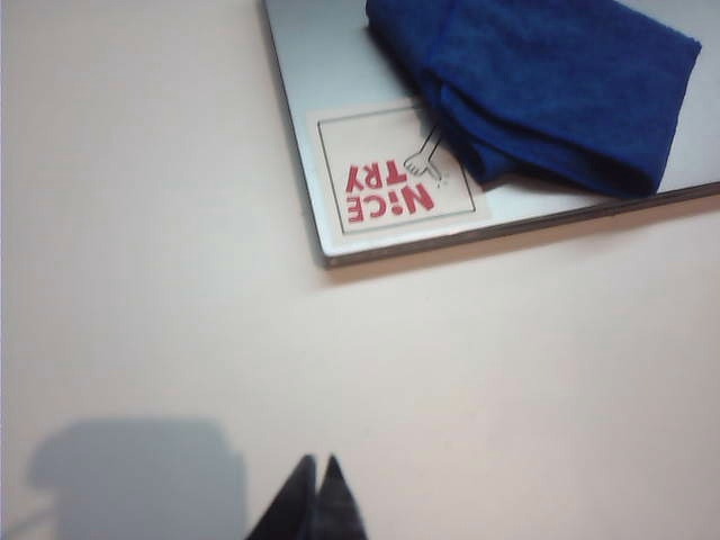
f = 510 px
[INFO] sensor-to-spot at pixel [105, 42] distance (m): 0.35
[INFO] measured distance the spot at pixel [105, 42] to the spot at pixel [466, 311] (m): 0.30
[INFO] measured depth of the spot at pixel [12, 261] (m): 0.28
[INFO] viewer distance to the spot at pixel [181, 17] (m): 0.36
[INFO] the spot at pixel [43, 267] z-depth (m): 0.28
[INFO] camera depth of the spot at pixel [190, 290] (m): 0.28
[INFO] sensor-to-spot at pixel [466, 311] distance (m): 0.28
